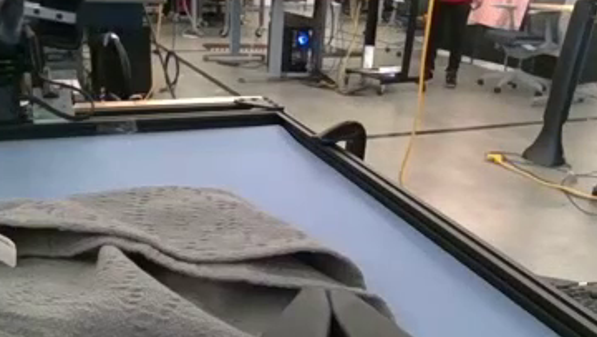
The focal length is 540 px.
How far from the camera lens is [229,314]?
0.34 meters

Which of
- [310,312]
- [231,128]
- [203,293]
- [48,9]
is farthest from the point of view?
[231,128]

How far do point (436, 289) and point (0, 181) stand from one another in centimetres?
45.6

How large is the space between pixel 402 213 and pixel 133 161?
1.047 ft

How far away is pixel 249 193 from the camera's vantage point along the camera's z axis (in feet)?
1.88

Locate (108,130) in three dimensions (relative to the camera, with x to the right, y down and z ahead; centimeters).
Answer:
(-26.2, -5.2, 73.2)

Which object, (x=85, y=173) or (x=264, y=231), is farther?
(x=85, y=173)

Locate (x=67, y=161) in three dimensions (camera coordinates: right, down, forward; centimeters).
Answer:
(-27.4, -0.7, 62.1)

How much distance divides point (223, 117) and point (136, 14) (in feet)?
1.86

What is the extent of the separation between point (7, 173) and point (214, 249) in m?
0.33

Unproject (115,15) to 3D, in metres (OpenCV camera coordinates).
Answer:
(-0.408, -0.336, 1.202)

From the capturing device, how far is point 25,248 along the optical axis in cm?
34.1

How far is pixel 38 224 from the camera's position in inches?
13.42

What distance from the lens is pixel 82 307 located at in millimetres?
274

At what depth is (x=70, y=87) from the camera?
0.78 metres

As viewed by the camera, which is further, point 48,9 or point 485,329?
point 48,9

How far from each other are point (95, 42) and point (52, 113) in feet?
2.70

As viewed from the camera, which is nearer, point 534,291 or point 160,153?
point 534,291

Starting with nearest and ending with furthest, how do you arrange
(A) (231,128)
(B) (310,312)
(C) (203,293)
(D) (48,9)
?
1. (B) (310,312)
2. (C) (203,293)
3. (D) (48,9)
4. (A) (231,128)

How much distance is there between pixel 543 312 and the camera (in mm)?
388

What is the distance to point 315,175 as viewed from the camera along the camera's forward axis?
63.0 cm

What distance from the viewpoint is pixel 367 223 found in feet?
1.71

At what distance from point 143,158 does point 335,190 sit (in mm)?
239
